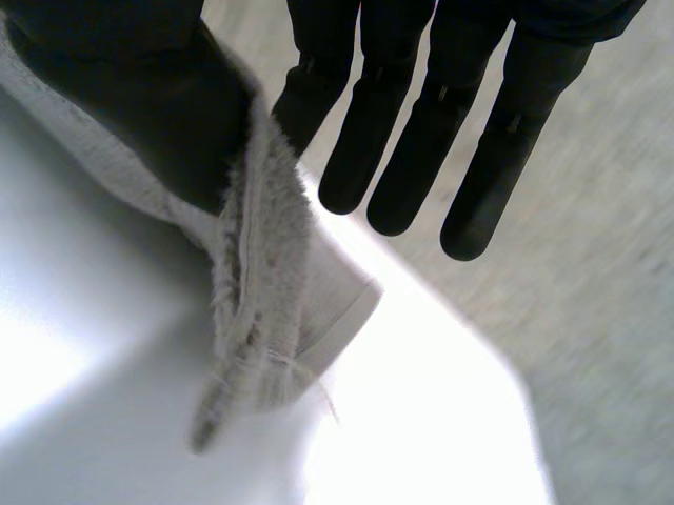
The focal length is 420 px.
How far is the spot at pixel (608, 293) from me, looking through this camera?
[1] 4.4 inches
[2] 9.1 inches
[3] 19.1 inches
[3]
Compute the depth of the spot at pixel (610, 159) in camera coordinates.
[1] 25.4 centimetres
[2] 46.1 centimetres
[2]
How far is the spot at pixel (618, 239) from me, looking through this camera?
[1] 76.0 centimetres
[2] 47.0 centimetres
[2]
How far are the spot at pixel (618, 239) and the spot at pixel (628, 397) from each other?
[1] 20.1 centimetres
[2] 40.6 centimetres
[1]
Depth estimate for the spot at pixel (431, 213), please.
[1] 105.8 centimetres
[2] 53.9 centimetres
[2]
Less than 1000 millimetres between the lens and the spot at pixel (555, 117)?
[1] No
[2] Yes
[2]
